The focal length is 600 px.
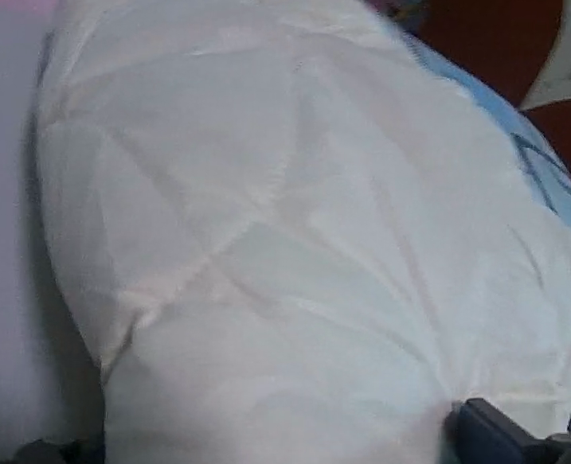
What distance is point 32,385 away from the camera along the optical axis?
154 millimetres

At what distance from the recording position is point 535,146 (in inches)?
37.91

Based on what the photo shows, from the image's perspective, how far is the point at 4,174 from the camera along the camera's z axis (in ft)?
0.622

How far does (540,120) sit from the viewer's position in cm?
137.4

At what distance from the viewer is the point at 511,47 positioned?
1.493 metres

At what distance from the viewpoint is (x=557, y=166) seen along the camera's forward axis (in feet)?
3.323

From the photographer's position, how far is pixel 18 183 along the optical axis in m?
0.192

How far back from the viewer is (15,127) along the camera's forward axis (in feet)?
0.672

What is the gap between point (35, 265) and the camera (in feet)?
0.590
